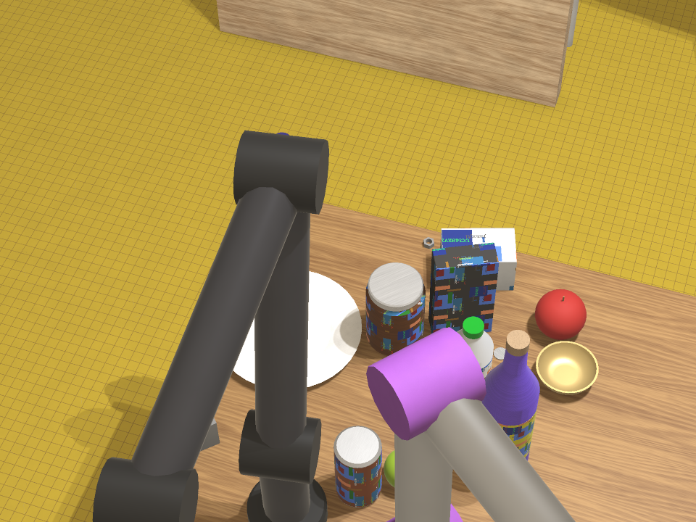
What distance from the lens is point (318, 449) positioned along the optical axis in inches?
73.89

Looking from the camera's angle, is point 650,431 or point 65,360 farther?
point 65,360

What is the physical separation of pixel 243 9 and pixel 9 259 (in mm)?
892

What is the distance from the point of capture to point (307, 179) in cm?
155.3

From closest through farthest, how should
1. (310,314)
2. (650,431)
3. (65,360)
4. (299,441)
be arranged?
1. (299,441)
2. (650,431)
3. (310,314)
4. (65,360)

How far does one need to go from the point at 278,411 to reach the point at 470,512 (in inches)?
15.24

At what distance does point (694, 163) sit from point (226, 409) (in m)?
1.699

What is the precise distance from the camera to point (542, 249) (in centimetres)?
324.8

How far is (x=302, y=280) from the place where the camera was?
65.50 inches

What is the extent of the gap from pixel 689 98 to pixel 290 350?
6.882 feet

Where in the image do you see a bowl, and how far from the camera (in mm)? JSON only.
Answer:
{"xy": [567, 367], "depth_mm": 2144}

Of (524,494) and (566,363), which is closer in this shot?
(524,494)

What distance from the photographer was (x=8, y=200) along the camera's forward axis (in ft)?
11.033

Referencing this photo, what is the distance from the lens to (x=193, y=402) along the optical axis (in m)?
1.515

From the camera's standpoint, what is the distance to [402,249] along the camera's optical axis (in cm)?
229.4

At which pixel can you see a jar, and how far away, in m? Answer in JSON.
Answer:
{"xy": [394, 307], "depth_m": 2.064}

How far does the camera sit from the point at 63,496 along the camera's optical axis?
113.41 inches

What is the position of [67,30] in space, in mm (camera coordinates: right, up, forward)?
(-735, 603, 3714)

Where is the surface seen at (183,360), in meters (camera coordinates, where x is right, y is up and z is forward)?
(-0.178, -0.108, 1.528)
